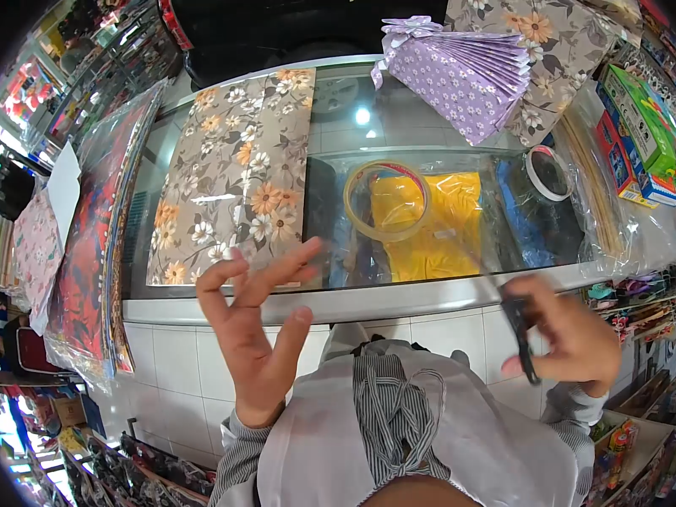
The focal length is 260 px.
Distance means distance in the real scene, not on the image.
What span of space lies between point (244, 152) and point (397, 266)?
275 millimetres

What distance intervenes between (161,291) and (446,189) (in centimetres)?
46.9

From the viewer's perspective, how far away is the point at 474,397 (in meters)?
0.222

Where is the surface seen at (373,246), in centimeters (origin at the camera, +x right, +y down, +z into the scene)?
(5.8, -1.2, 42.4)

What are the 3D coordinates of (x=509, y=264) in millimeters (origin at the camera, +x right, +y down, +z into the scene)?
(302, 18, 385)

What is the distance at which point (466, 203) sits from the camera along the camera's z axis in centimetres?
42.4

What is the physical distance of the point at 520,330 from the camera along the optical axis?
160mm

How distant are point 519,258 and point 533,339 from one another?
0.771ft

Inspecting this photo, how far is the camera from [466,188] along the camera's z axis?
419 mm

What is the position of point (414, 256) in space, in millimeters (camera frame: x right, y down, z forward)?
(123, 4, 405)

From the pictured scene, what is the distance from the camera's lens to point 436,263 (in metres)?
0.396

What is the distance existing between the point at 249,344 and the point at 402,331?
1173mm

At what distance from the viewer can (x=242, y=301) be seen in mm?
167

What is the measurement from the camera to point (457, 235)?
1.342ft

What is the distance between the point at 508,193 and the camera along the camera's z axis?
38.5cm

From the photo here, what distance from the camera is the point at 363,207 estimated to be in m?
0.445
